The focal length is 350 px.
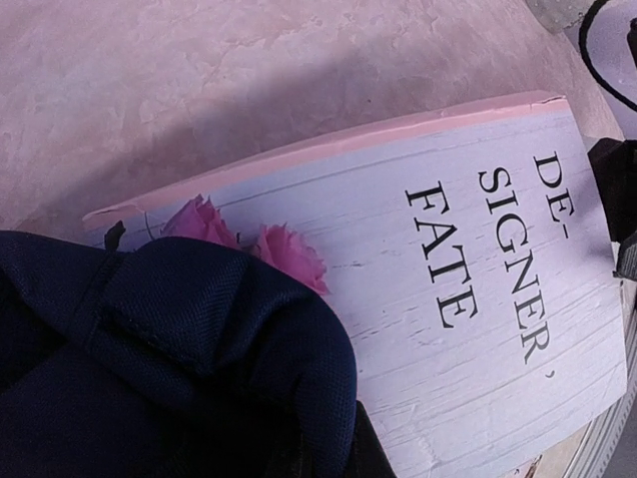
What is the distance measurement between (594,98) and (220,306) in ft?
1.88

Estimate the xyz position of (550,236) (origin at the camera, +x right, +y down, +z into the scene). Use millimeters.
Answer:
(98, -1, 128)

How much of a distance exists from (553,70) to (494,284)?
381 millimetres

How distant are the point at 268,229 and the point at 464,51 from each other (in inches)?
10.32

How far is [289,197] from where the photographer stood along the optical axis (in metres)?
0.12

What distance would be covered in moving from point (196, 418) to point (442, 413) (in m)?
0.09

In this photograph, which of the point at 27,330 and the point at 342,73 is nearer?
the point at 27,330

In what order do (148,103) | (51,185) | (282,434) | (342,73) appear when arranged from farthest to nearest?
(342,73)
(148,103)
(51,185)
(282,434)

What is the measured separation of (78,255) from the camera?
4.00 inches

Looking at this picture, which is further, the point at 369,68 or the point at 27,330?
the point at 369,68

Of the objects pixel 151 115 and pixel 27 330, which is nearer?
pixel 27 330

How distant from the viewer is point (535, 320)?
4.95 inches

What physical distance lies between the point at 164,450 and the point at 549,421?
0.557ft

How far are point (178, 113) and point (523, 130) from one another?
0.548ft

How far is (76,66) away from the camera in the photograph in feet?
0.49

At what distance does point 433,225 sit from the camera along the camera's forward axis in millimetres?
125

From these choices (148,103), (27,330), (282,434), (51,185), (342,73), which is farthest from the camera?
(342,73)

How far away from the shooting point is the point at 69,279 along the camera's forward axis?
0.314 feet

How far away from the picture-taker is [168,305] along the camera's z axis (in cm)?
8.7

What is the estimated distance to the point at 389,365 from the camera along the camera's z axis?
120 millimetres

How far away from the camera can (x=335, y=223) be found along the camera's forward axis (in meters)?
0.12

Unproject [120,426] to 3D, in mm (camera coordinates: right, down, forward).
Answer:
(-78, 73, 111)

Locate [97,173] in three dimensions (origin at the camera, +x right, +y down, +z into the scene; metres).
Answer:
(-0.109, -0.032, 0.150)
